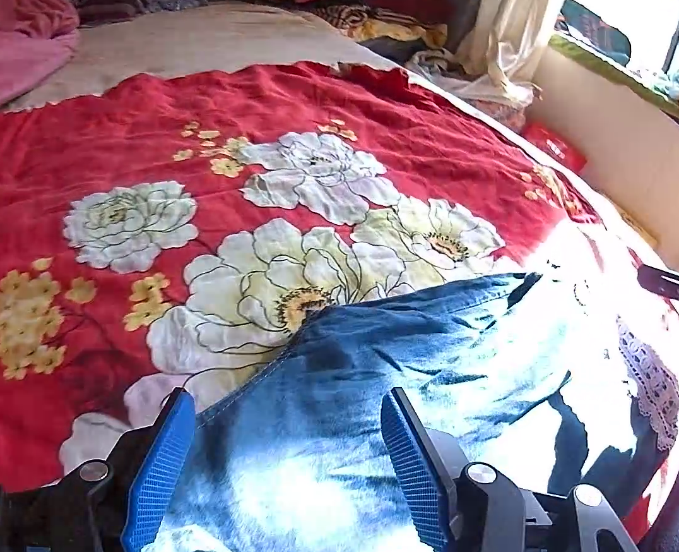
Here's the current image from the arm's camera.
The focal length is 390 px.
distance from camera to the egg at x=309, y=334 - egg not visible
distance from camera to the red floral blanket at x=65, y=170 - 32.5 cm
